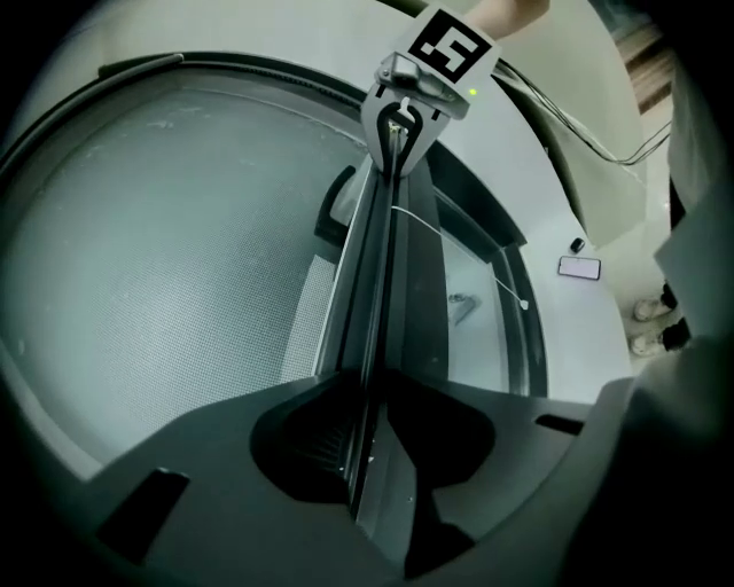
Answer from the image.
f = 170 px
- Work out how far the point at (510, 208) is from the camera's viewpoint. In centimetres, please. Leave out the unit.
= 51
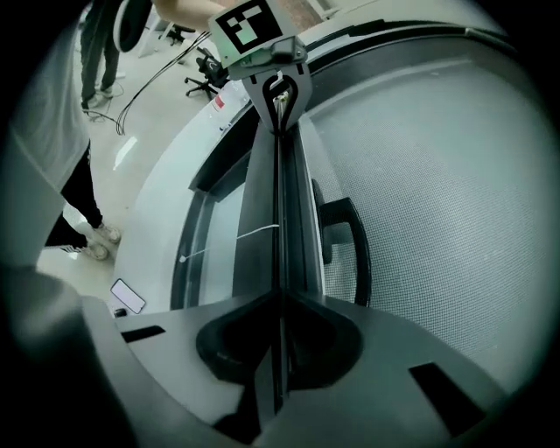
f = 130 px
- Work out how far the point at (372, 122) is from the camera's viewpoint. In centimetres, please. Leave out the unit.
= 19
